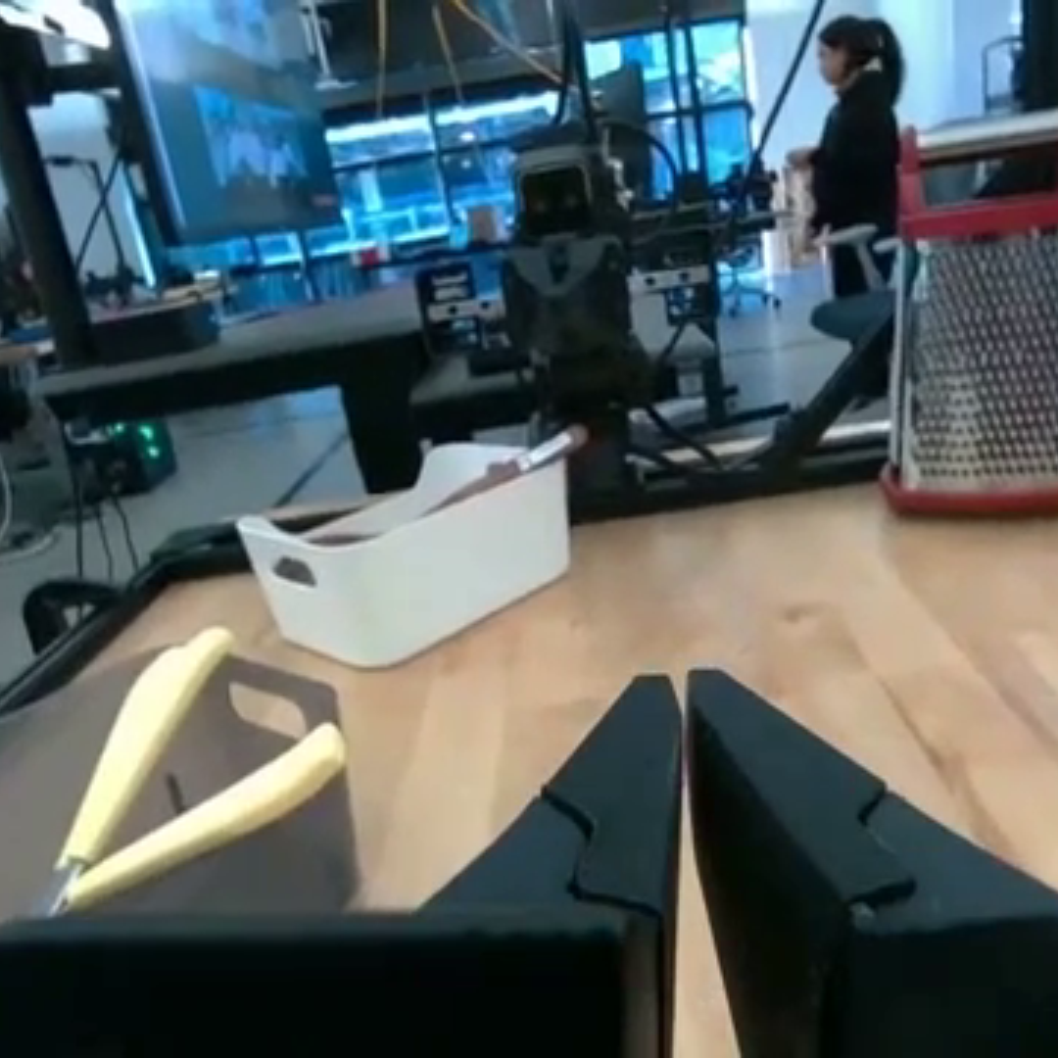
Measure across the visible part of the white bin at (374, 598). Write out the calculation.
Actual size ≈ 20.1 cm
Edge pixels: (273, 607), (565, 501)
Size in pixels = √((565 - 273)² + (607 - 501)²) = 311 px
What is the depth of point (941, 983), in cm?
4.5
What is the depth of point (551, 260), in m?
0.550
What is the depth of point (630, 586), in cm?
62.9
